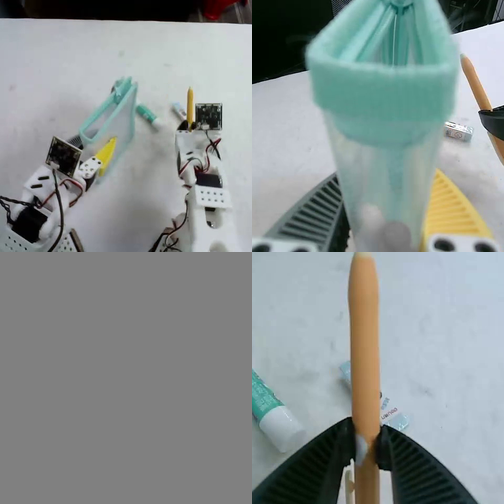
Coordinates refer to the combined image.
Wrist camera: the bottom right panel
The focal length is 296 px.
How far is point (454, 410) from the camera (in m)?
0.205
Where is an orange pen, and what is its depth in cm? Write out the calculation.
Location: (364, 330)
Edge pixels: (352, 394), (380, 394)
Size in pixels = 380 - 352 = 28 px
Physical size ≈ 1.2 cm
Distance from the camera = focal length * physical size / size in pixels = 296 * 1.2 / 28 = 12.7 cm
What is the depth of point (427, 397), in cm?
20.7
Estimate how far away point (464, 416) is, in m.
0.204
